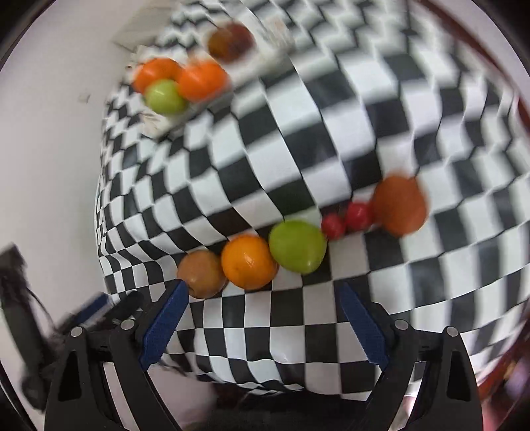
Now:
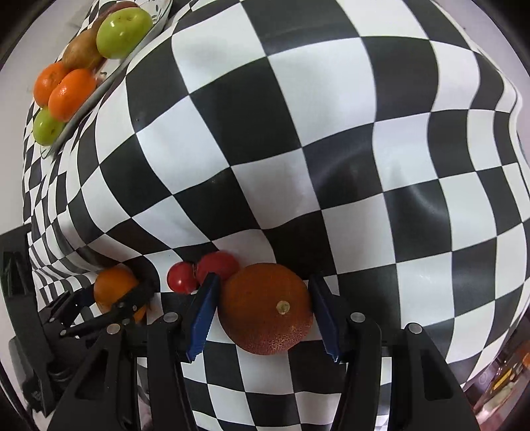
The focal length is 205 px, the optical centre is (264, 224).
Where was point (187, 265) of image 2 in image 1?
[334, 214]
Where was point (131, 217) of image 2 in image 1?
[302, 174]
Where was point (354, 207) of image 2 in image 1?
[430, 169]
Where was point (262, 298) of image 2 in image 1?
[402, 209]
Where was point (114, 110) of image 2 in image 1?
[305, 101]
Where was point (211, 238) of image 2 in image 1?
[355, 191]
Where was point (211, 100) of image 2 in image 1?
[373, 111]
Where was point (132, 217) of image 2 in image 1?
[304, 174]
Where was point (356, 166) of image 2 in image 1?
[429, 148]
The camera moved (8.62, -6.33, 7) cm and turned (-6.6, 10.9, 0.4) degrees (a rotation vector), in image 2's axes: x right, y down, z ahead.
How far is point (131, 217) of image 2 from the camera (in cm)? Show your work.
Same point in image 1: (302, 174)
Lens distortion: too large to triangulate
Depth ≈ 11.1 cm
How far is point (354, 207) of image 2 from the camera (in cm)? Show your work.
Same point in image 1: (430, 169)
Lens distortion: too large to triangulate
Depth ≈ 9.4 cm
